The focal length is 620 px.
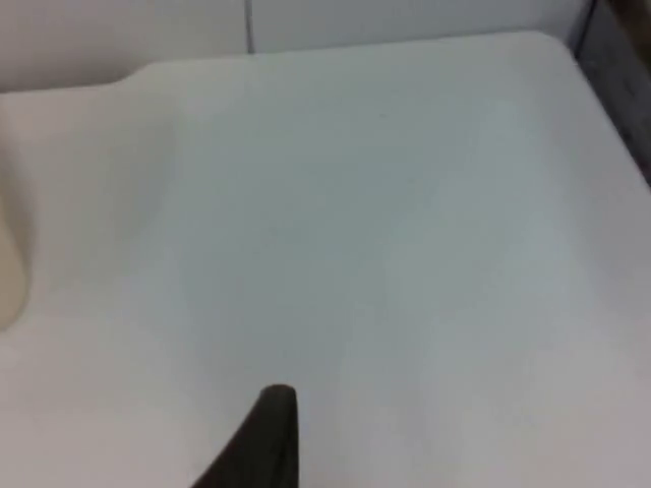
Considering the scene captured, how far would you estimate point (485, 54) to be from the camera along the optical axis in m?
0.727

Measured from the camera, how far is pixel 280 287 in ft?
1.802

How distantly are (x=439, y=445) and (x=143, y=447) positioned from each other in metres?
0.225

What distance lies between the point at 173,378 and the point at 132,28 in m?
0.375

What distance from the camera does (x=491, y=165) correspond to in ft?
2.087

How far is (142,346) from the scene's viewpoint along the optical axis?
20.25 inches

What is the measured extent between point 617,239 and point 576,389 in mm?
167

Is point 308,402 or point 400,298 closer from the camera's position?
point 308,402

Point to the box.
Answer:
(11, 264)

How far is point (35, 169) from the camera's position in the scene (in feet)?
1.991

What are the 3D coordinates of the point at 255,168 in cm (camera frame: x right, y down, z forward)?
(-6.9, -9.4, 62.1)

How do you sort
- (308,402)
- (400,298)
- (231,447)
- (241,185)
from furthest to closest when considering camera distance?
(241,185) > (400,298) > (308,402) > (231,447)

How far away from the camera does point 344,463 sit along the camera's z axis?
47.1cm

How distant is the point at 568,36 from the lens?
2.562 ft

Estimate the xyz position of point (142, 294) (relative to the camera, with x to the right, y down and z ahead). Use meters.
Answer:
(-0.157, 0.028, 0.540)

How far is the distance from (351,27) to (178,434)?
478 mm

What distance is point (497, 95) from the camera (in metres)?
0.691

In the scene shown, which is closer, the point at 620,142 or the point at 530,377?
the point at 530,377
